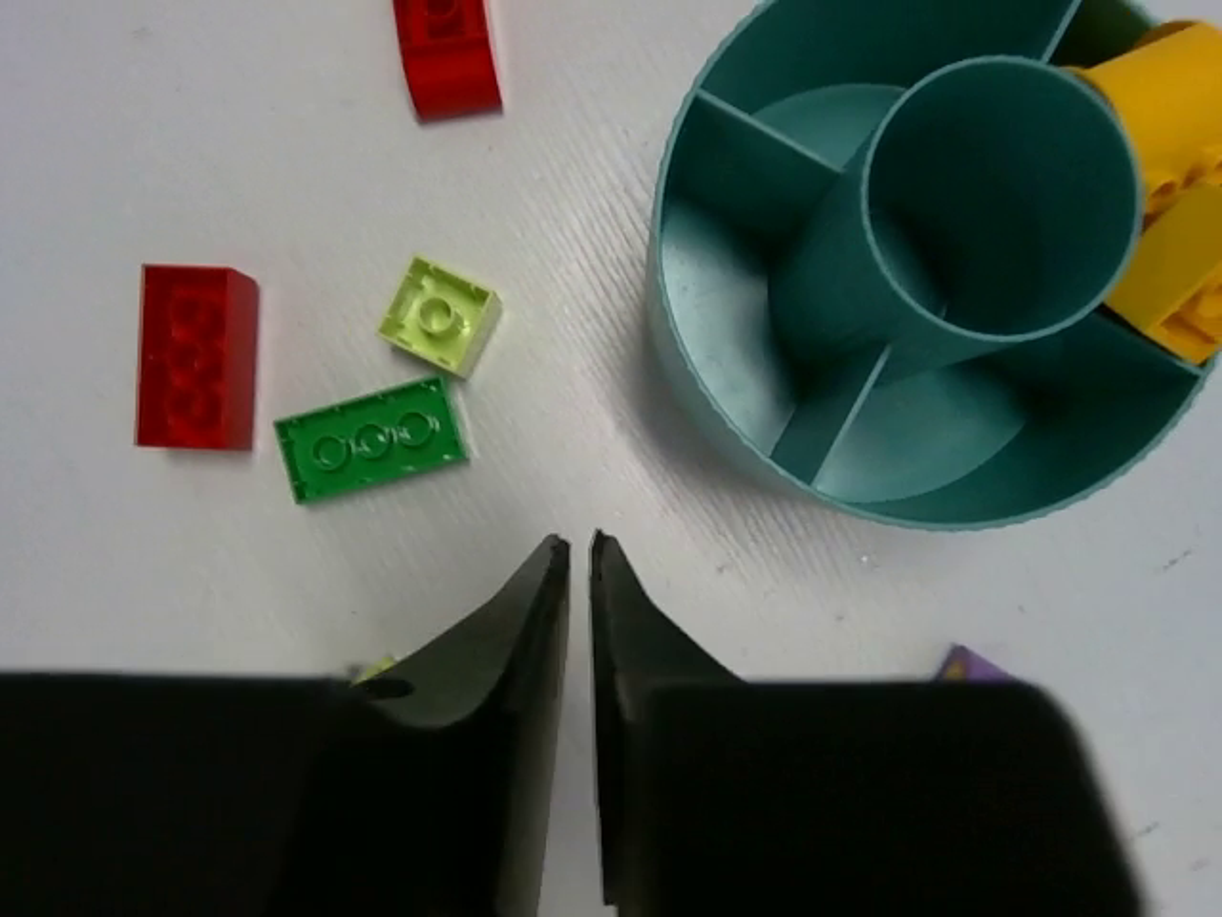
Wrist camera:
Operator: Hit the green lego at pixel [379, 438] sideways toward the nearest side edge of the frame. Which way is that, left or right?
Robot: Left
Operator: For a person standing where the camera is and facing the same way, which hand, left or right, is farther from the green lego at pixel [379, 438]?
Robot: Right
